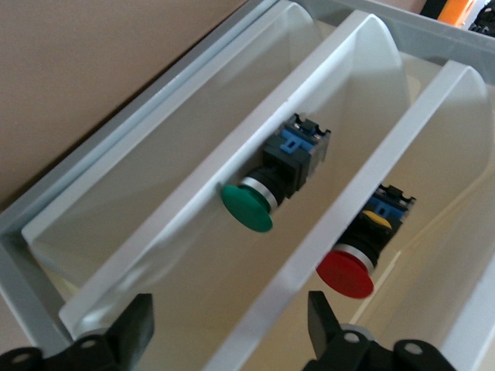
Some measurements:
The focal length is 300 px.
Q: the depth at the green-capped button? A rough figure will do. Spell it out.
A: one hundred seventy-four millimetres
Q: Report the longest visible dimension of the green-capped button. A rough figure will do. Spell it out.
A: thirty-six millimetres
